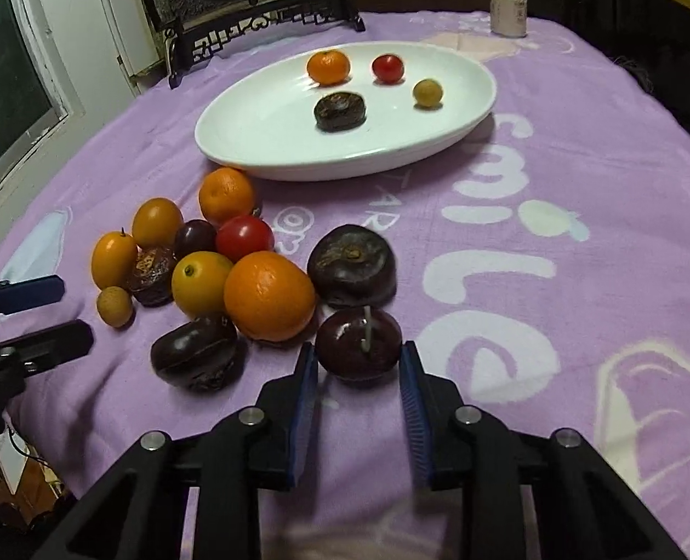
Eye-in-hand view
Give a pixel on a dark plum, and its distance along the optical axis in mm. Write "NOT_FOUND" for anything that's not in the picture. (358,350), 113mm
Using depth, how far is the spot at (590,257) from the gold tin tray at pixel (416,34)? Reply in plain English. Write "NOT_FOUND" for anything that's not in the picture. NOT_FOUND
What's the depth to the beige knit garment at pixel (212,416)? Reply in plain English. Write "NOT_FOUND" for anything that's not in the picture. NOT_FOUND
